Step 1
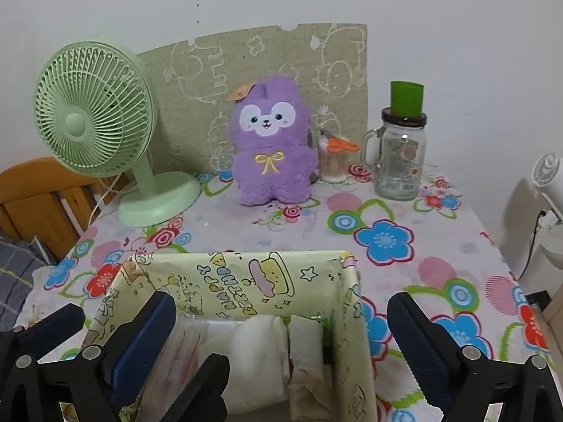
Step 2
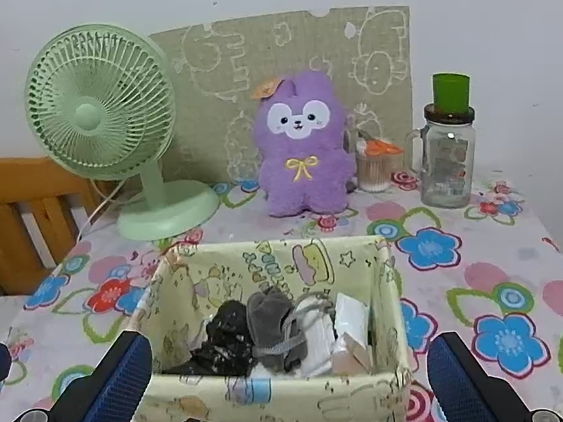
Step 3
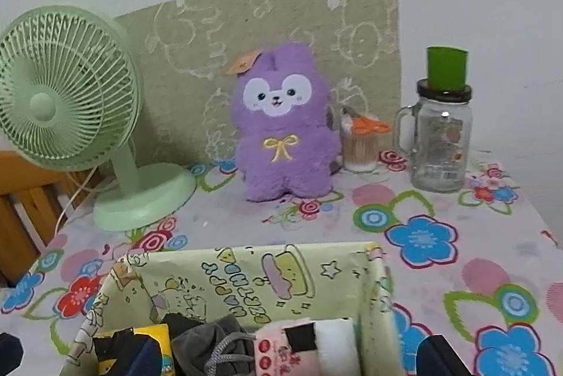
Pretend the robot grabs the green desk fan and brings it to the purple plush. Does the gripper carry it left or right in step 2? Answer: right
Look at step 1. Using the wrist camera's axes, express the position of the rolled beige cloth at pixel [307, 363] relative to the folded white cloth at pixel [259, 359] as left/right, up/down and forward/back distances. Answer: right: 1.3 inches, down: 0.1 inches, back: 0.0 inches
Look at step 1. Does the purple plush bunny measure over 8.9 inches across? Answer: no
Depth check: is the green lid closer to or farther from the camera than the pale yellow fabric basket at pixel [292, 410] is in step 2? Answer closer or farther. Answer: farther
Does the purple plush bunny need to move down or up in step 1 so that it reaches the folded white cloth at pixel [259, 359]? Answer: down
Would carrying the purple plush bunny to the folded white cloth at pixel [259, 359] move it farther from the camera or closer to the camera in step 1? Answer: closer
